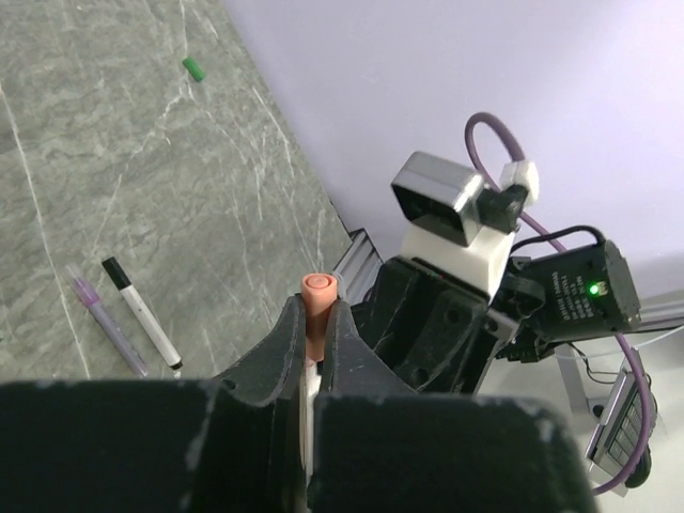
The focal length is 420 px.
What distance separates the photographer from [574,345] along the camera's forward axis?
762 millimetres

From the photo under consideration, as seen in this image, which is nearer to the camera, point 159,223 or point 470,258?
point 470,258

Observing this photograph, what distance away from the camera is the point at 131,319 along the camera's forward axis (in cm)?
38.8

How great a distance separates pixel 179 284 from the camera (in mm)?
442

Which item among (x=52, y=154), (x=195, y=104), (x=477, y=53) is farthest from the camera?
(x=477, y=53)

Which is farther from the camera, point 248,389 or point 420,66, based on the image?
point 420,66

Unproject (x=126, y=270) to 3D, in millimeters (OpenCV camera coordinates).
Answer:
(-204, 11, 397)

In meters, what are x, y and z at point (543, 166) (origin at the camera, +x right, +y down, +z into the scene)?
(0.321, -0.147, 0.659)

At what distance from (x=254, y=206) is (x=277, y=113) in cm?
20.0

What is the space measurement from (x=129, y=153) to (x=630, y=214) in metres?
0.72

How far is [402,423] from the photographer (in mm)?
32

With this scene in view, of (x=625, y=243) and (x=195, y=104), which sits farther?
(x=625, y=243)

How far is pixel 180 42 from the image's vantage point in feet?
1.78

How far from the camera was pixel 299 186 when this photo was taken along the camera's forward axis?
683 millimetres

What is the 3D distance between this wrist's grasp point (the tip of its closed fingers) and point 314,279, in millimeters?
15

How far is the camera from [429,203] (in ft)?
0.67

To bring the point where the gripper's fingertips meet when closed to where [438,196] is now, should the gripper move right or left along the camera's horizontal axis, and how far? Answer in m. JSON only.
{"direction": "right", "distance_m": 0.052}

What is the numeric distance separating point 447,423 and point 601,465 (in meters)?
0.72

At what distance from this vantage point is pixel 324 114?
73.1cm

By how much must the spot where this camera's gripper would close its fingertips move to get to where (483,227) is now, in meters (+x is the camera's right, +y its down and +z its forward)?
(0.079, -0.034, 0.064)

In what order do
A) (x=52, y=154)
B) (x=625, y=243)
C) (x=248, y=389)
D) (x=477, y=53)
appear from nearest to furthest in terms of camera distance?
(x=248, y=389) < (x=52, y=154) < (x=477, y=53) < (x=625, y=243)

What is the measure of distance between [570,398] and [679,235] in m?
0.34

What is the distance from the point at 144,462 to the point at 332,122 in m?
0.75

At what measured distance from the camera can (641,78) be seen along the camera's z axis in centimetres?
56.3

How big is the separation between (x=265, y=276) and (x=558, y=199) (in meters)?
0.49

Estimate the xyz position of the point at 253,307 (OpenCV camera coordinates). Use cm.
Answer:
(-10.8, 6.0, 52.3)

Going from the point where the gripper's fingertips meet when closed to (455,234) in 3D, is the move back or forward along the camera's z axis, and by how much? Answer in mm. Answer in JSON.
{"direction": "forward", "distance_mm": 66}
